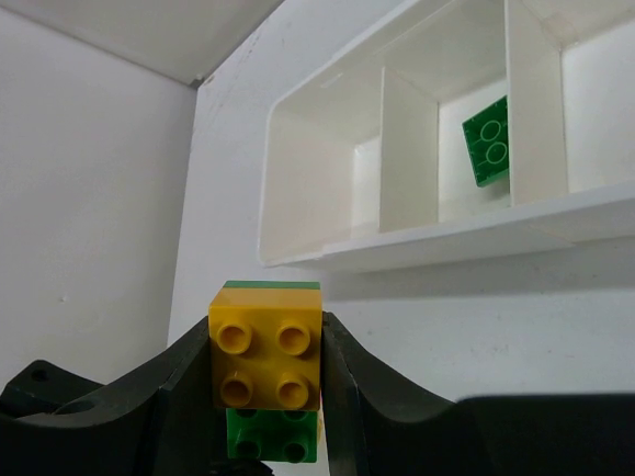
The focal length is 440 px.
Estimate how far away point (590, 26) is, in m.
0.240
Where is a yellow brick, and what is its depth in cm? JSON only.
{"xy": [263, 329], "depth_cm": 12.1}
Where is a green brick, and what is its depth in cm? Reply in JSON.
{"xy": [260, 433], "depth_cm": 14.7}
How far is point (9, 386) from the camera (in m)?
0.184
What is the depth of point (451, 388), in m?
0.290
